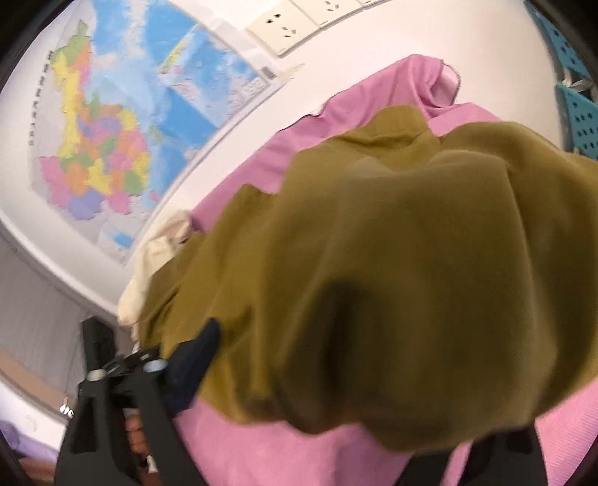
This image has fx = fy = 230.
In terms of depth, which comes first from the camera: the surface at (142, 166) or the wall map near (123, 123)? wall map near (123, 123)
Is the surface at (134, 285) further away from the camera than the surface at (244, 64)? yes
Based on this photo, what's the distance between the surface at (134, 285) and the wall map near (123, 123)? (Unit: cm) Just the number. 36.4
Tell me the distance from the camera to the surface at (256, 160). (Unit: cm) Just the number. 40.7
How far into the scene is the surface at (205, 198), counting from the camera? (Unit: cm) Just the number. 49.8
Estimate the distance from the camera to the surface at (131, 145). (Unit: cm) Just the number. 37.4
